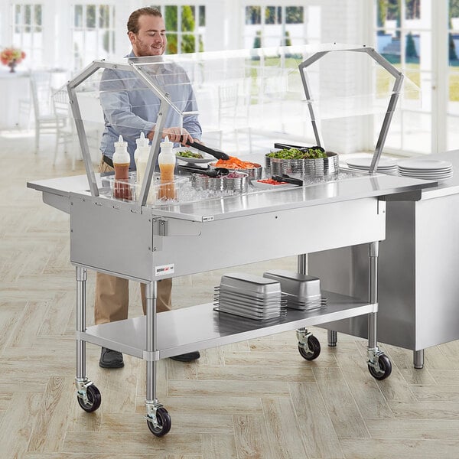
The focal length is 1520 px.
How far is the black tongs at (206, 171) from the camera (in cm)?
606.5
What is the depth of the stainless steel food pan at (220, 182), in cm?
596.7
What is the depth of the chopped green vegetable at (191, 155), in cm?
647.8
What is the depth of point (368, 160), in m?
7.158
